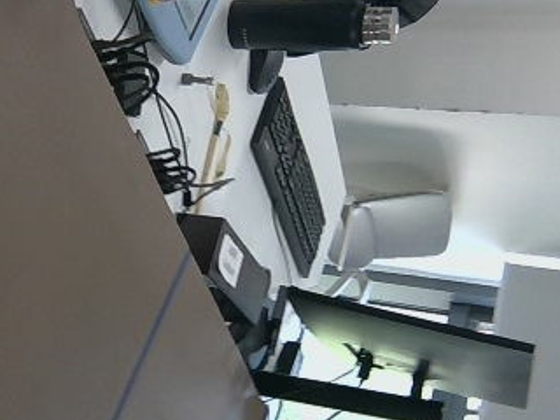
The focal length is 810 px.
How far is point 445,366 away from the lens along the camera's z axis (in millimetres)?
1191

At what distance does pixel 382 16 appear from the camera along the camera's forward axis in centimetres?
108.7

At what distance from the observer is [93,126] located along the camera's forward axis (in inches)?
25.70

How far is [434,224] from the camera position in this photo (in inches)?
103.53

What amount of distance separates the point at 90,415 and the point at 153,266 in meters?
0.156

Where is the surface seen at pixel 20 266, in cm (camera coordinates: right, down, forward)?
(-19.0, 4.2, 57.8)

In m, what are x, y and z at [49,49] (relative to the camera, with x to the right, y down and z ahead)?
(-0.168, -0.117, 0.583)

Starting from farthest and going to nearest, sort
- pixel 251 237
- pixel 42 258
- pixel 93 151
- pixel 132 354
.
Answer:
pixel 251 237, pixel 132 354, pixel 93 151, pixel 42 258

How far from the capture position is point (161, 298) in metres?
0.811

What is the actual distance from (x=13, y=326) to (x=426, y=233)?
220.3cm

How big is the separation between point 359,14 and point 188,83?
0.812 ft

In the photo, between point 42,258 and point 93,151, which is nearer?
point 42,258

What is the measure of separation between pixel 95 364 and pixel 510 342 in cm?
53.8

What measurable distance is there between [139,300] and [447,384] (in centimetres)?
71.1

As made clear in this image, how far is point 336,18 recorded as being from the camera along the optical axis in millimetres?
1093

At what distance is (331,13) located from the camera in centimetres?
109.7

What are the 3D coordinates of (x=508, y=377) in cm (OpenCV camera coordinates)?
(31.2, 23.0, 115.5)

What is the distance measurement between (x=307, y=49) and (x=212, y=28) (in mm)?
134

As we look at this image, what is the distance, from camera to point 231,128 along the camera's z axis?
1196mm

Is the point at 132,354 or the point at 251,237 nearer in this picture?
the point at 132,354

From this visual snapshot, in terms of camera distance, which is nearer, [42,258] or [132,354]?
[42,258]

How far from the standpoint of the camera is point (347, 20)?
3.574ft

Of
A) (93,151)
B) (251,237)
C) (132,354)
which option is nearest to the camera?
(93,151)
